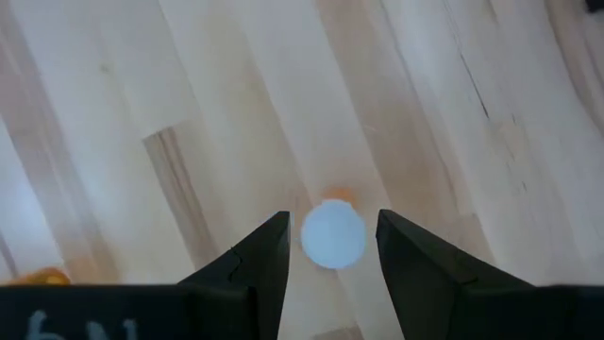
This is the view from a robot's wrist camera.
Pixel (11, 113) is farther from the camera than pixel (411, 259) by 128 millimeters.
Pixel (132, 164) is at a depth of 197 millimeters.
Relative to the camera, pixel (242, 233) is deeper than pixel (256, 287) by 132 millimeters.
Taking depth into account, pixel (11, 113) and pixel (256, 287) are 247 millimeters apart.
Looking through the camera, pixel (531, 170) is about 166 millimeters away.
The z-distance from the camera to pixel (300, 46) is 177 millimeters.
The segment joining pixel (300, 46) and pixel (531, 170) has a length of 146 millimeters.
